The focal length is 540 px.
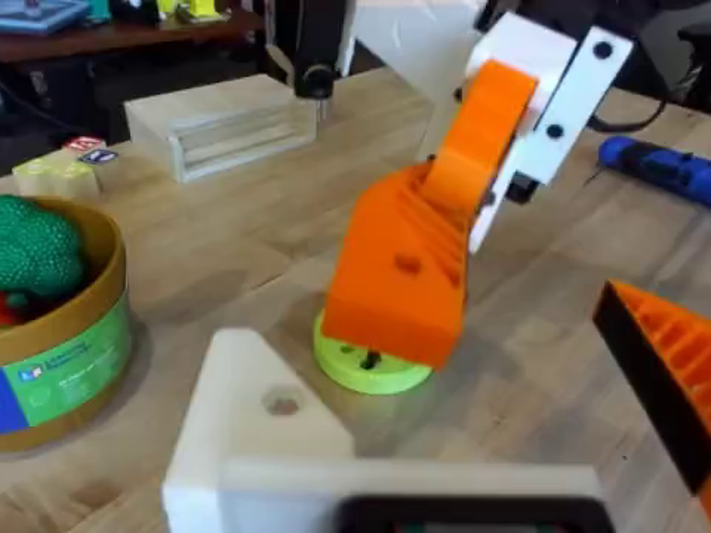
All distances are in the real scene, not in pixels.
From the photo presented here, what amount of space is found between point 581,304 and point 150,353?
0.349 m

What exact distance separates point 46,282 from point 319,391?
0.184 meters

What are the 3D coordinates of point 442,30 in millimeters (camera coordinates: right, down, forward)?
(46, -125, 288)

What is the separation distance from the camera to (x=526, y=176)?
0.285m

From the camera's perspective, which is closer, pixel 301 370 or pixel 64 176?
pixel 301 370

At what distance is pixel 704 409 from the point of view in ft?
0.416

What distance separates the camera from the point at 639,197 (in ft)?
2.042

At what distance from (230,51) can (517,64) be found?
3794 mm

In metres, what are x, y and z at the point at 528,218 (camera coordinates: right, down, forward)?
(0.182, -0.051, 0.570)

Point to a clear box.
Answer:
(222,126)

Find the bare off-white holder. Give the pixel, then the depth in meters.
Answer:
[258,430], 0.103 meters

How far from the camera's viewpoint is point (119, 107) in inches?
106.94

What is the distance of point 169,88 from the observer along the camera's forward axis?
2984 mm

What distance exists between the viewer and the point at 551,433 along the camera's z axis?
35.0 centimetres

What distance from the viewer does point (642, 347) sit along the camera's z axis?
0.148 m

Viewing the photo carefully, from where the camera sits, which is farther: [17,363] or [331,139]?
[331,139]

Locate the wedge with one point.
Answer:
(399,274)

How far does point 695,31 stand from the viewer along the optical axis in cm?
176.0

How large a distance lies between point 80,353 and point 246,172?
0.358 m

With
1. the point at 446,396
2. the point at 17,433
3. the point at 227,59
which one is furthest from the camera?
the point at 227,59

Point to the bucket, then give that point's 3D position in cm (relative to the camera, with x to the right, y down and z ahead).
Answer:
(58, 369), at (-15.8, 5.5, 28.6)
